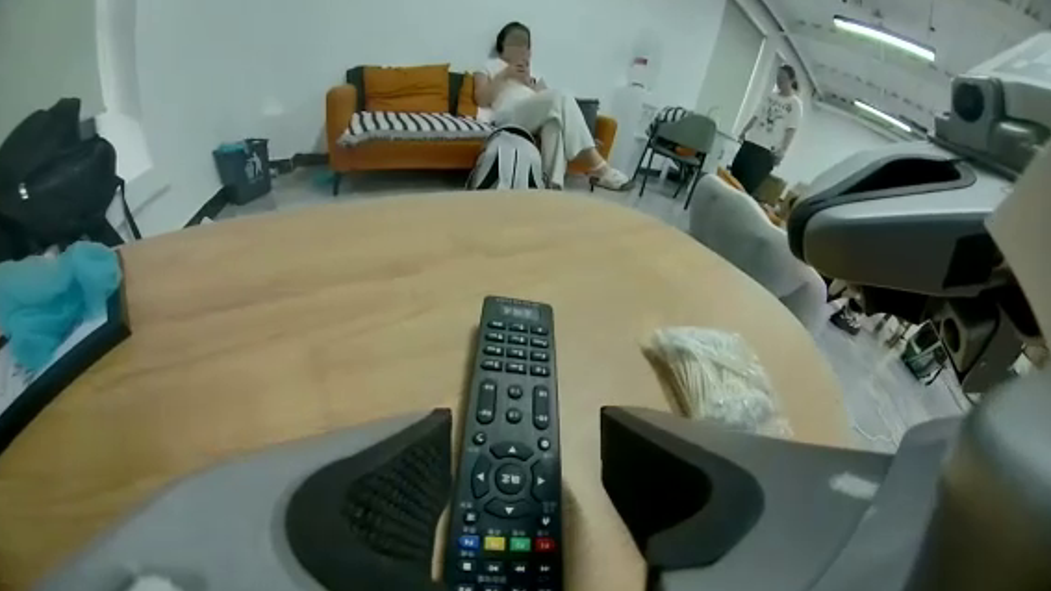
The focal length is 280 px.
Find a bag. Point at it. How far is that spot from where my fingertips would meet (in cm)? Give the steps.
Where the fingertips would meet: pixel (538, 399), depth: about 11.0 cm
Bag: pixel (510, 158), depth: about 118.8 cm
Ahead = object depth - fingertip depth = 118.8 - 11.0 = 107.8 cm
Right of the fingertips: about -4.6 cm
Down from the fingertips: about -55.8 cm
Distance = sqrt(ahead^2 + right^2 + down^2) = sqrt(107.8^2 + (-4.6)^2 + (-55.8)^2) = 121.5 cm
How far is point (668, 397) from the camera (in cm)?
16.1
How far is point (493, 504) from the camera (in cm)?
8.1
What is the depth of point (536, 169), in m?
1.28
